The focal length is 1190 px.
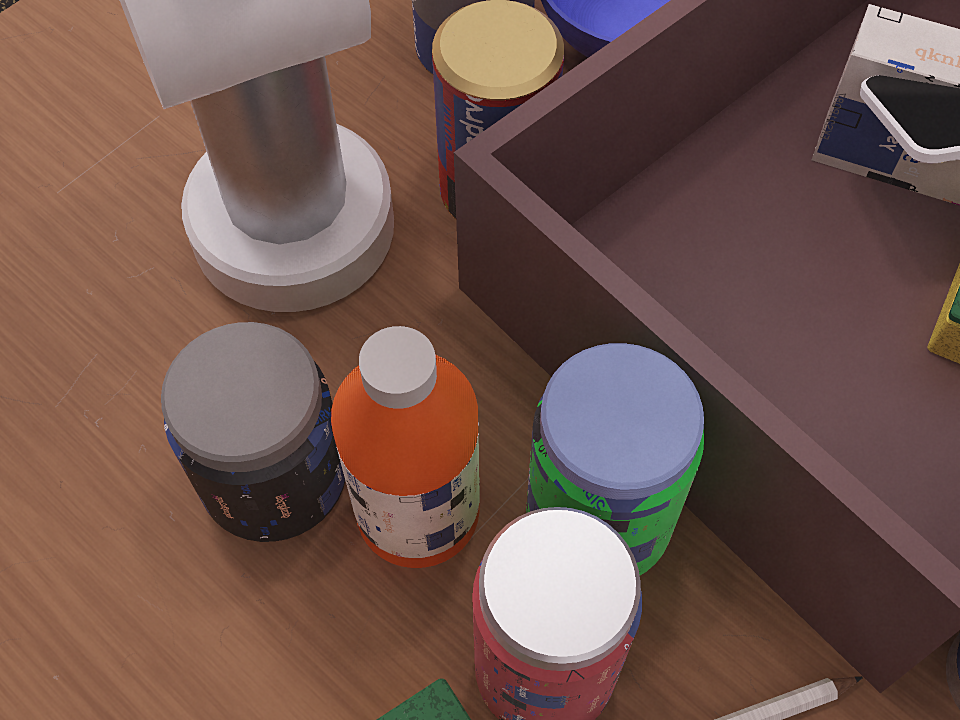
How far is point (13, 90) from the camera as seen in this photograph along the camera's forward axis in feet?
2.410

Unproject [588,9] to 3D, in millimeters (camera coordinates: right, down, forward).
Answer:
(69, -224, 758)

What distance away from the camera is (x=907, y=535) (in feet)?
1.529

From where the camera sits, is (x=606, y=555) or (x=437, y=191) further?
(x=437, y=191)

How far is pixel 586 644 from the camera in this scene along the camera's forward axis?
43.4 centimetres

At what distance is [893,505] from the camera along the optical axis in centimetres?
59.7

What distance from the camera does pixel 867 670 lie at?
551mm

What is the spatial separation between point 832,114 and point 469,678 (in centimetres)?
36.7

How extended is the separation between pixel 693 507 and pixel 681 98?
0.762 ft

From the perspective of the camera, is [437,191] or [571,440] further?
[437,191]

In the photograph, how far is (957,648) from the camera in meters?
0.551

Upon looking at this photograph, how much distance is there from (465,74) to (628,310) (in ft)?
0.496

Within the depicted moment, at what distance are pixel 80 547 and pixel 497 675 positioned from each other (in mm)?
238

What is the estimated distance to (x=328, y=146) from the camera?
0.598 m

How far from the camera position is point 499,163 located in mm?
555

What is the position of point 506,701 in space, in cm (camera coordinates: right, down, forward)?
(1.1, 14.5, 50.3)

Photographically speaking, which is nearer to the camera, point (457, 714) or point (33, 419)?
point (457, 714)
